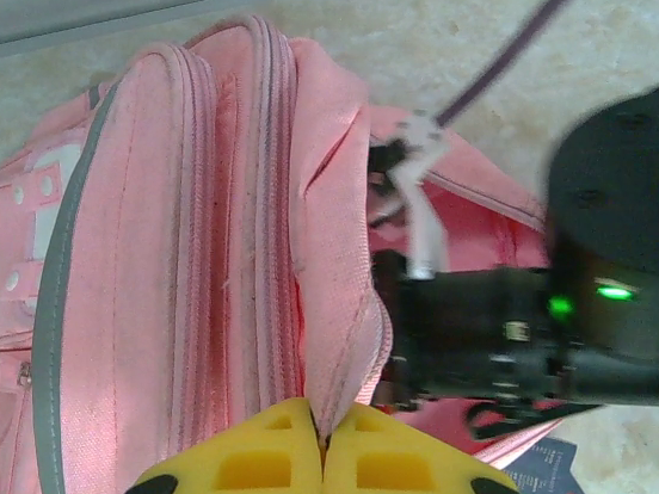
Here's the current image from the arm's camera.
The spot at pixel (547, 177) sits 12cm from the camera.
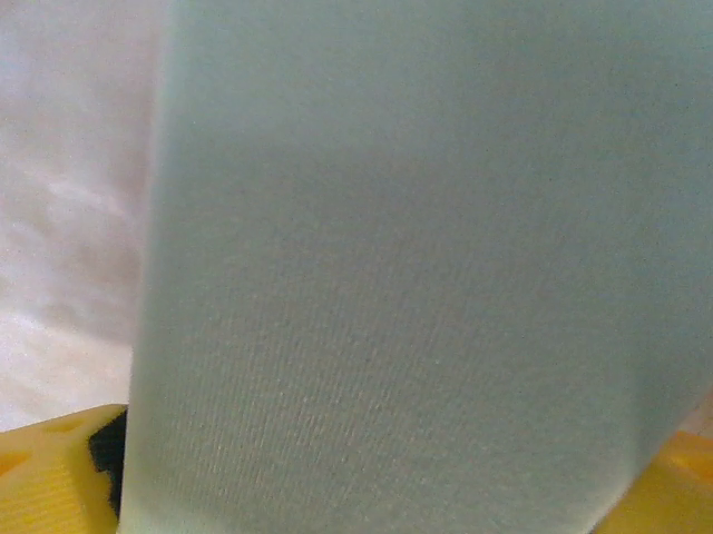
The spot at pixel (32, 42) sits 8cm from the camera.
